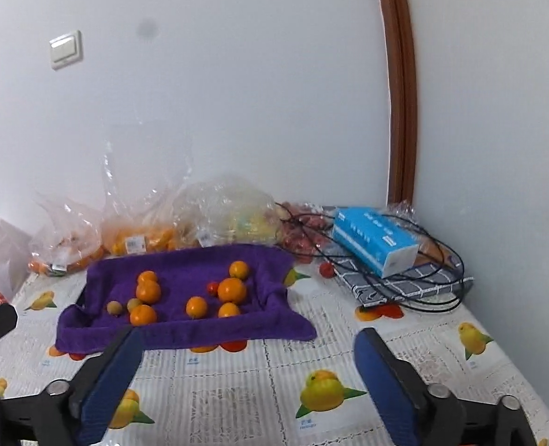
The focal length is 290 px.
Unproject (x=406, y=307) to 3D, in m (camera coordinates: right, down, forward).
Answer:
(0.211, 0.127, 0.405)

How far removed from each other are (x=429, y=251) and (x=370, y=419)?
0.396 m

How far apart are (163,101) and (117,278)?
399 mm

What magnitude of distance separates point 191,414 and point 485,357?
0.400 m

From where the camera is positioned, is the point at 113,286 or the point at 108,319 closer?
the point at 108,319

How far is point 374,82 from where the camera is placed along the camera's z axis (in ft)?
2.088

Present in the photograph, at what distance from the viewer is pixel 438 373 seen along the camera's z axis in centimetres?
28.6

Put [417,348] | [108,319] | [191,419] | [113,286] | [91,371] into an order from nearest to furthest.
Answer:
[91,371] → [191,419] → [417,348] → [108,319] → [113,286]

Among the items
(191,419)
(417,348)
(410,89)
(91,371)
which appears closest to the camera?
(91,371)

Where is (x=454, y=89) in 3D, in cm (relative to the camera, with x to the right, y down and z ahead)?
(37.5, -28.1, 46.2)

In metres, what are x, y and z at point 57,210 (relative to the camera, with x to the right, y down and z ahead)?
(-0.424, -0.035, 0.449)

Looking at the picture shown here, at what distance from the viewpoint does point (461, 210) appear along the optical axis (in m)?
0.512

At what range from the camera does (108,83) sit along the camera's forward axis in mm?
528

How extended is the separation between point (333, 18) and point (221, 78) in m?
0.313

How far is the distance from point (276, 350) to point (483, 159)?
493mm

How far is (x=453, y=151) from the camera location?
0.514 metres

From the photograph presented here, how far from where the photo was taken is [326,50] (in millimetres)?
589

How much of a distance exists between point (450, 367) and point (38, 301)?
2.391 feet

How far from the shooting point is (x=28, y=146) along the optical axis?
528mm

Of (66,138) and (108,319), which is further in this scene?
(66,138)

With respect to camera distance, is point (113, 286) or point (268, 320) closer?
point (268, 320)

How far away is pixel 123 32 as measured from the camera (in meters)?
0.485

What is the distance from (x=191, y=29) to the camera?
0.520 meters
